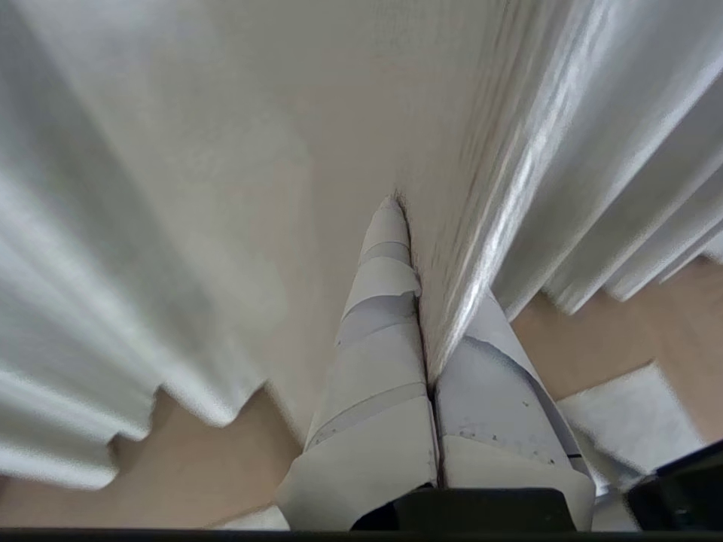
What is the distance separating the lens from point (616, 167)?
0.66 metres

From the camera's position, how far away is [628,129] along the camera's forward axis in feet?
2.01

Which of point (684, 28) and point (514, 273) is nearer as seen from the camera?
point (684, 28)

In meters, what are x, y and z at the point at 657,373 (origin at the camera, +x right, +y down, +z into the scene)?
(0.817, 0.284, 1.313)

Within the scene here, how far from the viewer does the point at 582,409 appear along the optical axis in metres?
1.26

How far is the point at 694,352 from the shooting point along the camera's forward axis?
1340 mm

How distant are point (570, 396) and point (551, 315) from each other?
0.22 metres

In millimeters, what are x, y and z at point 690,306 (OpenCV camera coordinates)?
(967, 103, 1393)

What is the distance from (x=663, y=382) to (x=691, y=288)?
315 mm

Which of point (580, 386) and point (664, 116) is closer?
point (664, 116)

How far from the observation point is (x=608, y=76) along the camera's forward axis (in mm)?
570

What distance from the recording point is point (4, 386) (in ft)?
2.23

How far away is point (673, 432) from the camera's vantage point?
126.1cm

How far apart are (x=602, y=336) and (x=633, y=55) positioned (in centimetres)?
98.0

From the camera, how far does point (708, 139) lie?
0.66 metres

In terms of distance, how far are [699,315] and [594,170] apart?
99.1 centimetres
